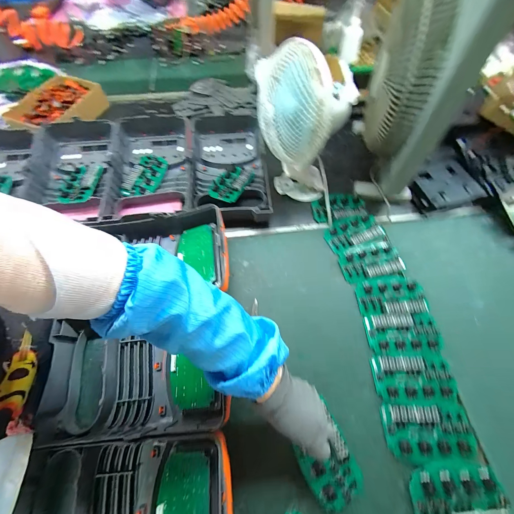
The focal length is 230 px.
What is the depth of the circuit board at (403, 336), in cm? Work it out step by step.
Endpoints: (367, 339), (440, 335)
True size ≈ 14.6 cm
Apparent size = √((440 - 367)² + (339 - 335)²) = 73 px
Depth = focal length · true size / apparent size = 230 · 14.6 / 73 = 46.0 cm
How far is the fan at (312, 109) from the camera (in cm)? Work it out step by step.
Endpoints: (303, 38), (303, 202)
True size ≈ 37.1 cm
Apparent size = 202 - 38 = 164 px
Depth = focal length · true size / apparent size = 230 · 37.1 / 164 = 52.0 cm
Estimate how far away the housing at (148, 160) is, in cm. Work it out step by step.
Endpoints: (152, 115), (152, 213)
True size ≈ 26.4 cm
Apparent size = 213 - 115 = 98 px
Depth = focal length · true size / apparent size = 230 · 26.4 / 98 = 62.0 cm
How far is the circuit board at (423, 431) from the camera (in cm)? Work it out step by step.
Endpoints: (384, 437), (475, 437)
True size ≈ 15.3 cm
Apparent size = 475 - 384 = 91 px
Depth = focal length · true size / apparent size = 230 · 15.3 / 91 = 38.7 cm
